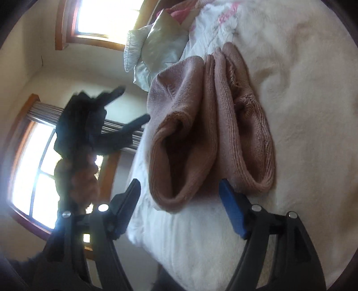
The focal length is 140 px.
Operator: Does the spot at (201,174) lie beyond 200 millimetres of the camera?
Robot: no
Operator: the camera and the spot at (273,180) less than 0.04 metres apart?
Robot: no
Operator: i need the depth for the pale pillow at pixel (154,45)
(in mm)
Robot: 769 millimetres
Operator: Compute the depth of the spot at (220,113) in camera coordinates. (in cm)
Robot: 14.5 centimetres
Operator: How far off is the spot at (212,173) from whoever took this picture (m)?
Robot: 0.160 metres
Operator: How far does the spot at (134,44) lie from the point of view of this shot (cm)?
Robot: 80.4 centimetres
